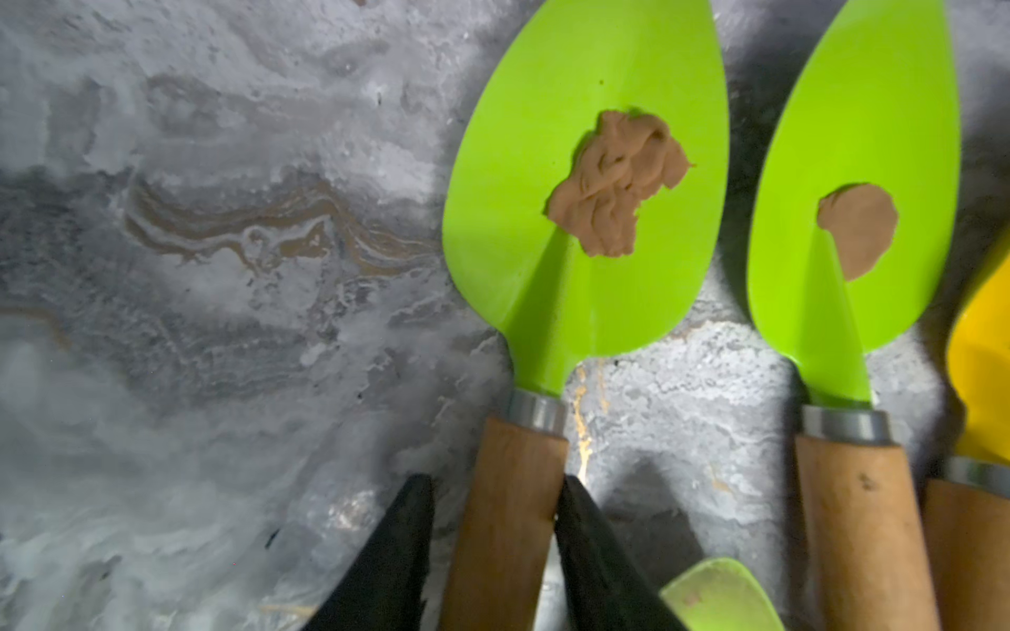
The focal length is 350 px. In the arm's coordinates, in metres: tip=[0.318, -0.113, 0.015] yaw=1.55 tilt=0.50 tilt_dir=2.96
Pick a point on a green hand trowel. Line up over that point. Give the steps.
Green hand trowel: at (597, 56)
Going straight down, the gripper lands at: (498, 498)
Gap right in the picture ≈ 0.024 m
Gap up in the picture ≈ 0.107 m
Picture right, in the arm's axes = (cos(yaw), sin(yaw)) = (cos(1.55), sin(1.55)) = (0.021, 1.000)
Picture up, in the arm's axes = (-sin(yaw), cos(yaw)) = (-1.000, 0.021)
Move = gap right × picture right + gap up × picture up = 0.024 × (0.021, 1.000) + 0.107 × (-1.000, 0.021) = (-0.106, 0.026) m
Target = tip + move = (0.318, -0.113) + (-0.106, 0.026) = (0.212, -0.087) m
Length of the move = √((-0.106)² + 0.026²) = 0.109 m
Lined up already (within 0.02 m)? 0.109 ≥ 0.02, so no
